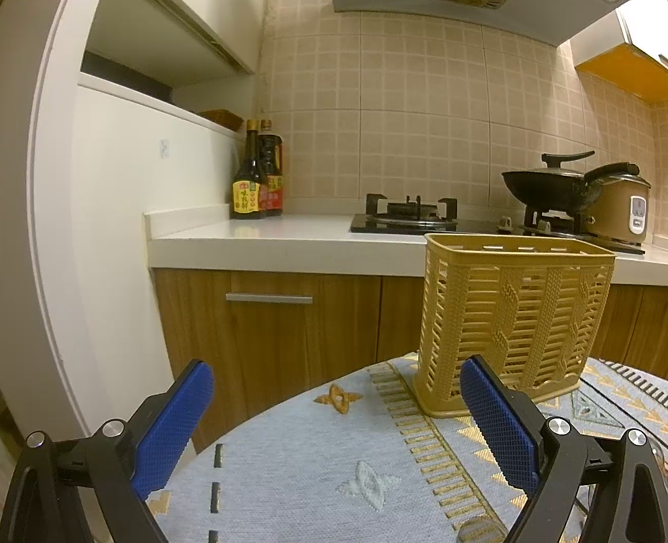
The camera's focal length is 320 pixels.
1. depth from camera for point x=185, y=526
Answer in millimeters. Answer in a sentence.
In this image, the depth of point x=185, y=526 is roughly 133 millimeters.
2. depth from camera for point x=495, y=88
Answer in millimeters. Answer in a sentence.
In this image, the depth of point x=495, y=88 is roughly 889 millimeters.
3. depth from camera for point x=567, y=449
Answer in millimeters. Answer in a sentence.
In this image, the depth of point x=567, y=449 is roughly 51 millimeters.
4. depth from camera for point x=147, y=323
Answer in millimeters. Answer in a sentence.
In this image, the depth of point x=147, y=323 is roughly 487 millimeters.
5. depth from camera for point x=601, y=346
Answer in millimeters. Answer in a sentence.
In this image, the depth of point x=601, y=346 is roughly 484 millimeters.
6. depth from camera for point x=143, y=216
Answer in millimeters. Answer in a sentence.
In this image, the depth of point x=143, y=216 is roughly 473 millimeters.
